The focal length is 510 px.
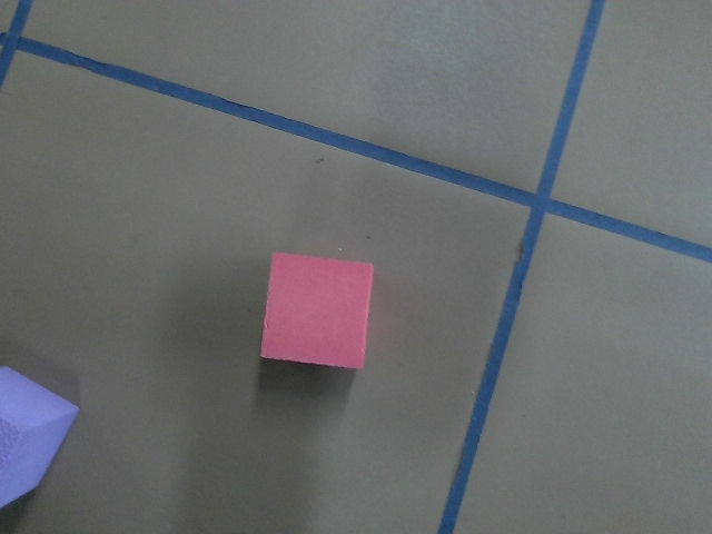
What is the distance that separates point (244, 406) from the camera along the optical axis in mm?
359

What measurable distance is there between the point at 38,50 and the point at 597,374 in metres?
0.464

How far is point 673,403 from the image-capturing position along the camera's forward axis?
1.178 ft

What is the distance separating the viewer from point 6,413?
0.306m

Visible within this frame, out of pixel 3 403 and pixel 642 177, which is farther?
pixel 642 177

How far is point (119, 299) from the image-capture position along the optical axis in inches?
14.28

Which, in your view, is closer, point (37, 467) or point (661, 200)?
point (37, 467)

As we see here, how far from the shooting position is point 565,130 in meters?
0.370

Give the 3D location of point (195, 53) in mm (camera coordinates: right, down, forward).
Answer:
(-118, -154, 373)

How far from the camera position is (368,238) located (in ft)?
1.200

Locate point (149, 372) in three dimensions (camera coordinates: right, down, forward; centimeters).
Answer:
(-14.5, 7.5, 36.0)

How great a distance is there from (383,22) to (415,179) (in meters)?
0.118

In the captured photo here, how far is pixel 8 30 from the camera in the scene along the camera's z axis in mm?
374

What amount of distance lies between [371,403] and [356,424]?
0.058 ft

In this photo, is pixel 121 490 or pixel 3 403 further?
pixel 121 490

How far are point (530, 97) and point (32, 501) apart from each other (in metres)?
0.452

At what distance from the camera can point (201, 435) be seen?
357mm

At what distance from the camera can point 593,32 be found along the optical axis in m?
0.375

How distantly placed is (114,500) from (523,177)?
0.365 meters

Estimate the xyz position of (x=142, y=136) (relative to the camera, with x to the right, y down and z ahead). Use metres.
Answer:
(-0.154, -0.093, 0.369)

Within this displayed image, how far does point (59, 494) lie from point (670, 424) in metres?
0.428
